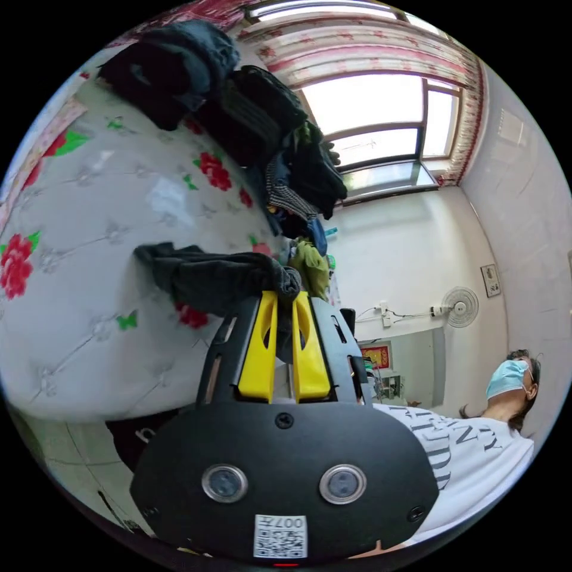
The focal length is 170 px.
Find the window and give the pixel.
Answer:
(381, 119)

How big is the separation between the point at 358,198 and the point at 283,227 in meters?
1.897

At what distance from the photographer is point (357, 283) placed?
2181mm

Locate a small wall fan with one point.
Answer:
[462, 307]

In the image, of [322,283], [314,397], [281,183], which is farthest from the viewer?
[322,283]

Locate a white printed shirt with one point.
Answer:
(471,453)

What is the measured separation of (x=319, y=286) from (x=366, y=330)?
170.7cm

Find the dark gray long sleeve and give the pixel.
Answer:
(214,275)

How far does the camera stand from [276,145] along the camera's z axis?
18.42 inches

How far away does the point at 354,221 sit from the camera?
7.212ft

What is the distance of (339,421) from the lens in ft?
0.146

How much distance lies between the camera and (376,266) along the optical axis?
80.80 inches

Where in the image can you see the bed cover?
(101, 202)

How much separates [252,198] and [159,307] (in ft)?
1.817

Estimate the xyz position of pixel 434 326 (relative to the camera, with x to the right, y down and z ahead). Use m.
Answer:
(1.844, 0.453, 1.584)

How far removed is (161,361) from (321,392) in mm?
272

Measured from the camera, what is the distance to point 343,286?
2.269 meters

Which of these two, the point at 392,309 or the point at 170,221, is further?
the point at 392,309

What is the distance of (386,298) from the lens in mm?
1970

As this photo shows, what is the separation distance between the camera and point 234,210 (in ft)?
1.601

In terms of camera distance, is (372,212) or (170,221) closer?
(170,221)

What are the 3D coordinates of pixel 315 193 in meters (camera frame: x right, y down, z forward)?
(0.109, -0.375, 0.584)
